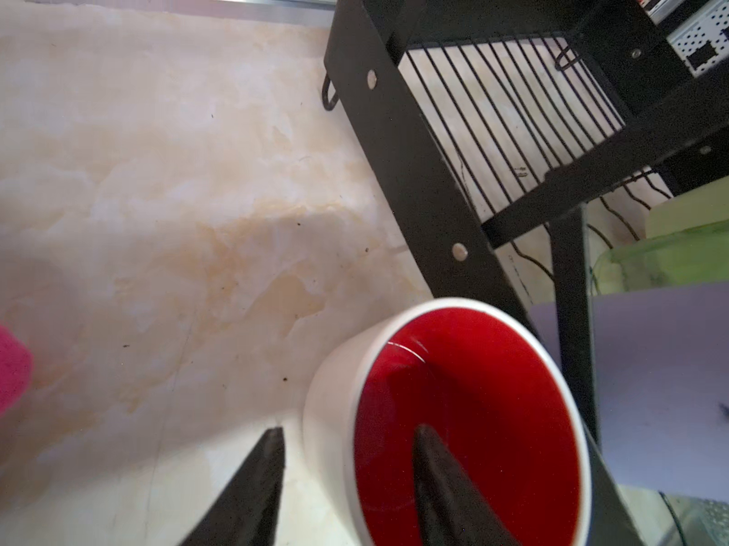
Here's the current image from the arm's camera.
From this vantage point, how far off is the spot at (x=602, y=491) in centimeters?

~12.1cm

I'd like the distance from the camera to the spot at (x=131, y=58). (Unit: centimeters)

~17.7cm

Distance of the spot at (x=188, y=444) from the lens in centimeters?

~13.4cm

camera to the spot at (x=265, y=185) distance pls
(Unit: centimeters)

~18.3cm

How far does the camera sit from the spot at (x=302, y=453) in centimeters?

~14.9cm

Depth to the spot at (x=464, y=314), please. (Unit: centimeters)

~11.2cm

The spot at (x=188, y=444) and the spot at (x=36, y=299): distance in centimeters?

~9.2cm

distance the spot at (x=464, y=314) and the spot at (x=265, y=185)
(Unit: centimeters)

~13.5cm

